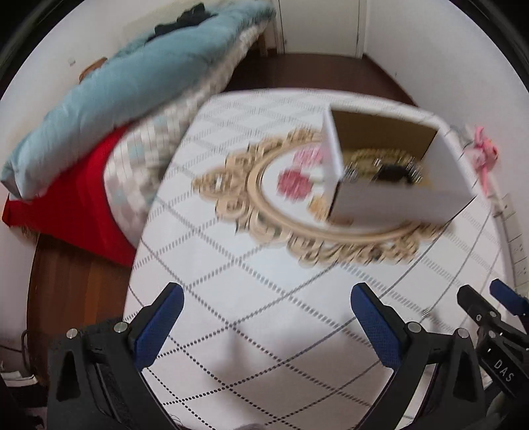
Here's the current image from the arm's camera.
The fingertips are 6.3 cm off the table.
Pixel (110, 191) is 1.5 cm above the table.
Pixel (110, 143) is 5.4 cm above the table.
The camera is 19.5 cm above the table.
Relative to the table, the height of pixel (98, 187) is 2.9 cm.
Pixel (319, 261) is 0.0 cm above the table.
